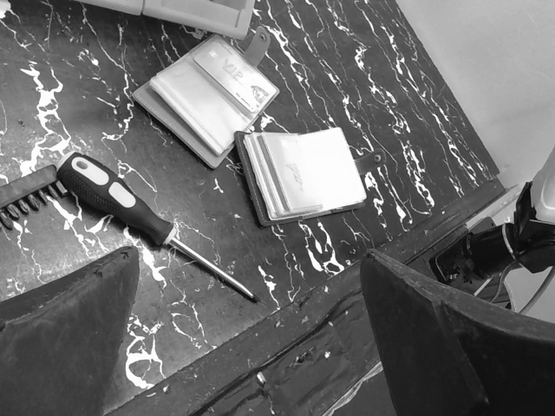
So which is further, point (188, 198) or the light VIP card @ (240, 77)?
It's the light VIP card @ (240, 77).
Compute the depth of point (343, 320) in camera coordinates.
Somewhere near 39.2cm.
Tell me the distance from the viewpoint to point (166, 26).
I'd estimate 40.7cm.
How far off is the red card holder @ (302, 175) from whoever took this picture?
It's roughly 41.5cm from the lens.
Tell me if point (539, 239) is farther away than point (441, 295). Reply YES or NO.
YES
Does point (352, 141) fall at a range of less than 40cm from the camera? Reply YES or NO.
NO
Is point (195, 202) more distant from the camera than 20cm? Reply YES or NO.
YES
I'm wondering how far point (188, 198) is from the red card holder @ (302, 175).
About 13.3cm.
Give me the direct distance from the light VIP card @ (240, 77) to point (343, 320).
I'd say 28.8cm.
